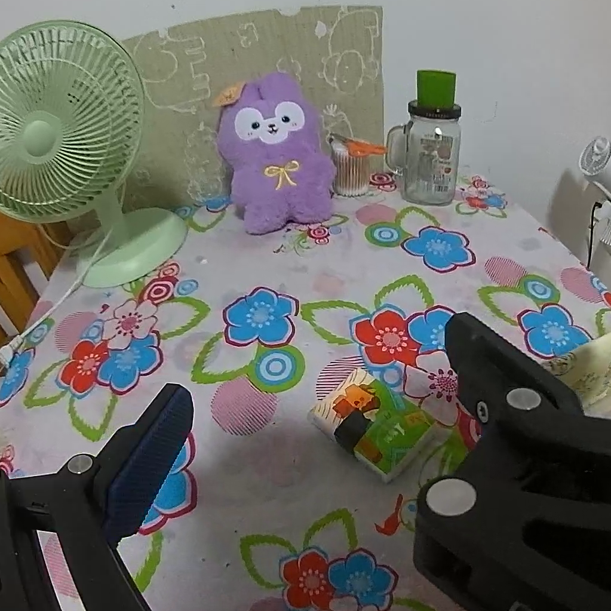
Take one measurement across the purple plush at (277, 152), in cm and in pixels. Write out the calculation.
True span ≈ 12.0 cm
Edges: (230, 165), (320, 141)
Span in the image = sqrt((320 - 230)^2 + (165 - 141)^2) = 93 px
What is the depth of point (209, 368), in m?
0.302
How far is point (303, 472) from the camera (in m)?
0.229
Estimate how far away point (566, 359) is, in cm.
16.6
